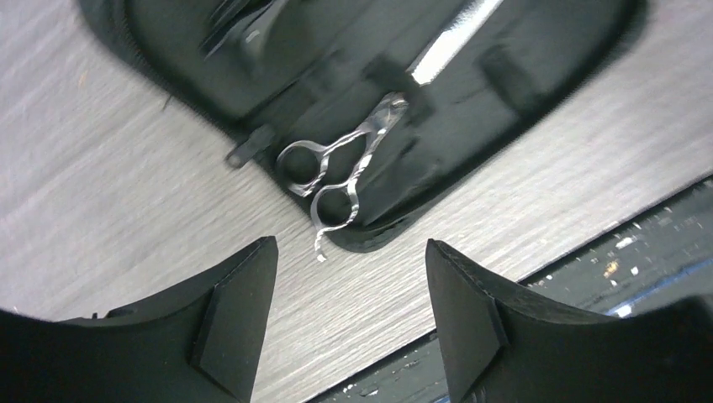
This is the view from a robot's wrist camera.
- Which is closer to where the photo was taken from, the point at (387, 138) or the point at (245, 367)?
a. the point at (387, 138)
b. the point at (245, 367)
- b
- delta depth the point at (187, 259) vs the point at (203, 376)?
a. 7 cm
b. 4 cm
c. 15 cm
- c
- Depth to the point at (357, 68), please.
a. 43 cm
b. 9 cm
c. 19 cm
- c
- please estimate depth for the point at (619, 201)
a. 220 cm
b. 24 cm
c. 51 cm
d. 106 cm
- b
